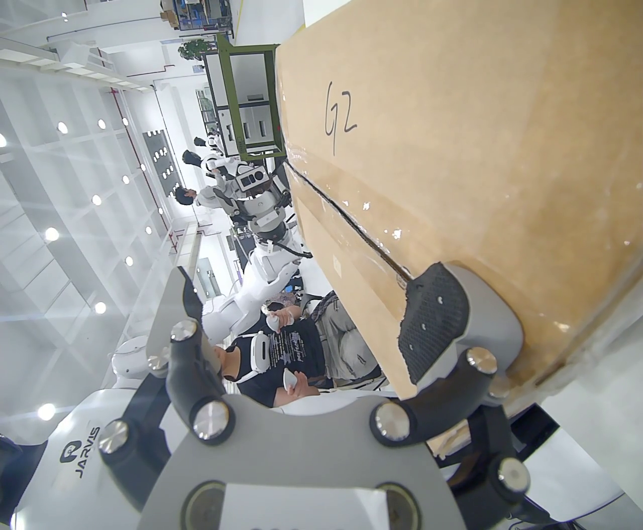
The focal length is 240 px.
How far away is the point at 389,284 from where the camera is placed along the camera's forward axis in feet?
0.50

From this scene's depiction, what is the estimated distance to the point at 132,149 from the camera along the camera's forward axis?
5.85 m

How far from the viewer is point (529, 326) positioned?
6.9 centimetres

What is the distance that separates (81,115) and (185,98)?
2.18m

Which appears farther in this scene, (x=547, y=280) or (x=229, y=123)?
(x=229, y=123)

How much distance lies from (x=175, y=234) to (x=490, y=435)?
743.3cm

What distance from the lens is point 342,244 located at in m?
0.21

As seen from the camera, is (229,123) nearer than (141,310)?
Yes

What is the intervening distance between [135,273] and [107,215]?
1351mm

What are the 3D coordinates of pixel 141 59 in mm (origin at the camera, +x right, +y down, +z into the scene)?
(-3879, -4508, 5056)

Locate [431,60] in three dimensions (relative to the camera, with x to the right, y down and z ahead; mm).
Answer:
(41, -68, 77)

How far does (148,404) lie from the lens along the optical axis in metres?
0.07

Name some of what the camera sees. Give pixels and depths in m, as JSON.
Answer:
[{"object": "box", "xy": [451, 151], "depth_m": 0.080}]

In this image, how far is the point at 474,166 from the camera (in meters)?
0.07

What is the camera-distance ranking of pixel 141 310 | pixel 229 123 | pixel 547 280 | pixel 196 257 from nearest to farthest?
pixel 547 280 < pixel 229 123 < pixel 141 310 < pixel 196 257

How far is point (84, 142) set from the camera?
4.66 metres

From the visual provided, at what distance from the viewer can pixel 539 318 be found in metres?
0.07

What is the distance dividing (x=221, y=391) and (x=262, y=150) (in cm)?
213.9
